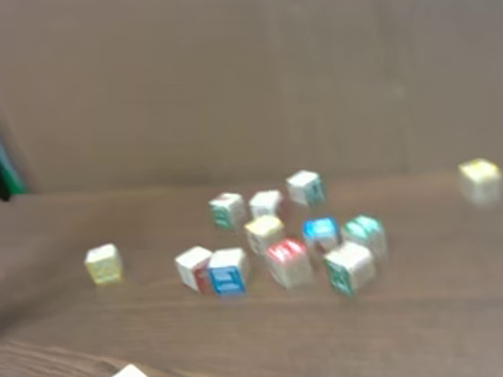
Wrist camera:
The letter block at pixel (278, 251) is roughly 0.038m across.
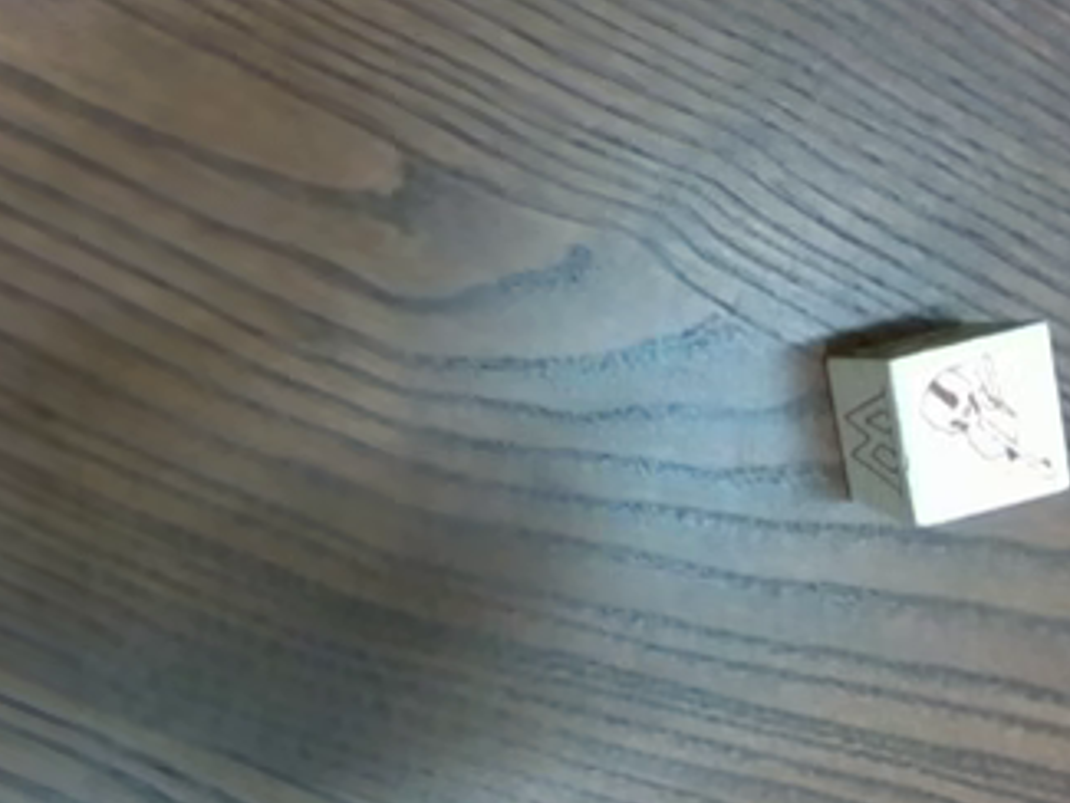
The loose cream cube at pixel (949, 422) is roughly 0.039m across.
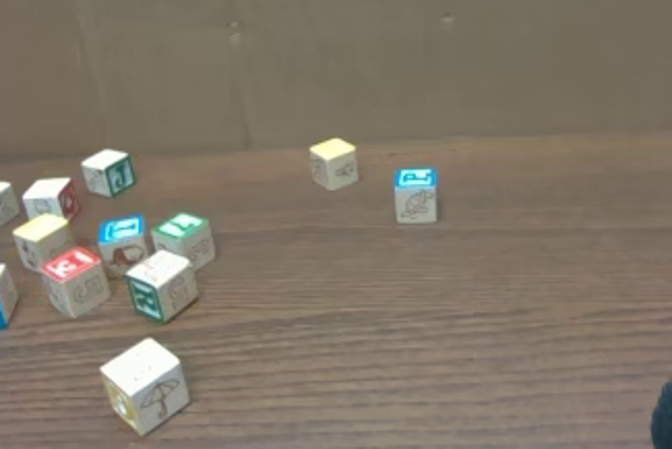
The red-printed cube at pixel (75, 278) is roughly 0.039m across.
